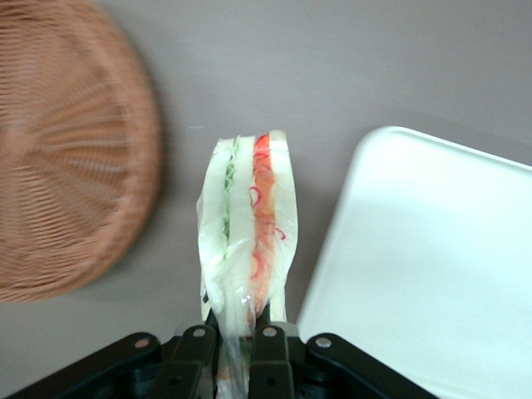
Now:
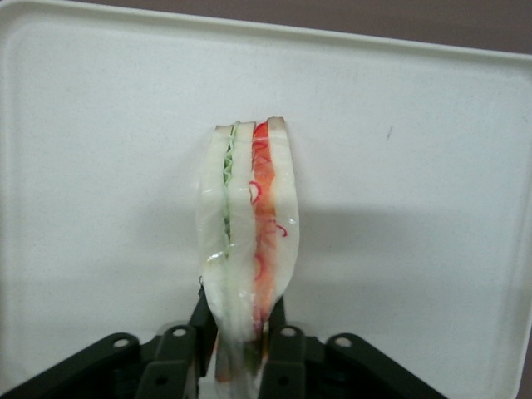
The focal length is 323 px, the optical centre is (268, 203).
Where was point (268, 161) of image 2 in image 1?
moved
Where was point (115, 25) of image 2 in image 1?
[449, 148]
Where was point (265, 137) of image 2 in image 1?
moved
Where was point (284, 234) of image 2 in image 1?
moved
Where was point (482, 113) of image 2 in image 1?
out of view
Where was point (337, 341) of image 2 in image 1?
on the gripper
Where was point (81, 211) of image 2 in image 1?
[385, 256]
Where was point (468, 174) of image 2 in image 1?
out of view
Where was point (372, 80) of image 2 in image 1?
out of view
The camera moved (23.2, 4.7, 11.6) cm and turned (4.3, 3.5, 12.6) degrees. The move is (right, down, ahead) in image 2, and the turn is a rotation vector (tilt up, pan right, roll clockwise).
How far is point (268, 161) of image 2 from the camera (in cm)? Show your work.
In image 1: it moved, so can't triangulate
Depth: about 16.6 cm
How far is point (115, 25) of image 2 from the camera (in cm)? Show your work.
In image 1: (449, 148)
Lens distortion: small
With the camera's turn undone = (449, 148) rotated by (-4.3, -3.5, -12.6) degrees = (409, 140)
Shift in x = 409 - 115 = 294 px
Pixels from centre = 409 - 268 = 141 px
Depth = (focal length * move right - pixels from centre * move ahead) / shift = (323 * 23.2 - 141 * 11.6) / 294 = (7493.6 - 1635.6) / 294 = 5858 / 294 = 19.9 cm
